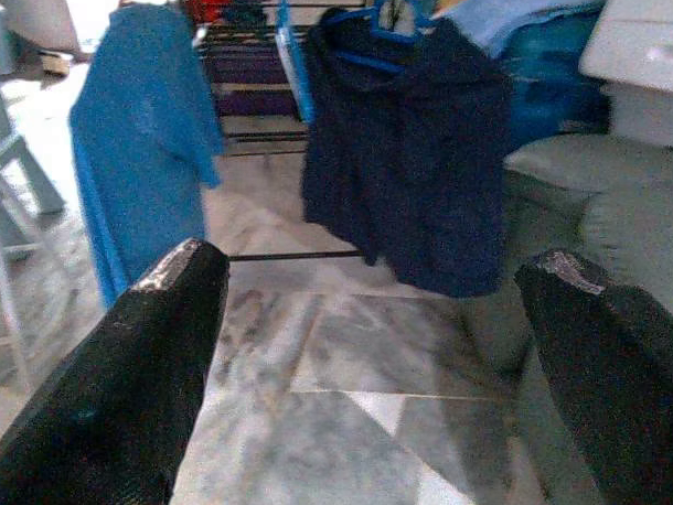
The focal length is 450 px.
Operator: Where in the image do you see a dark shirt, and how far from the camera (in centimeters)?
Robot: [406, 151], 61.5 centimeters
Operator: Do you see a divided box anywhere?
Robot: nope
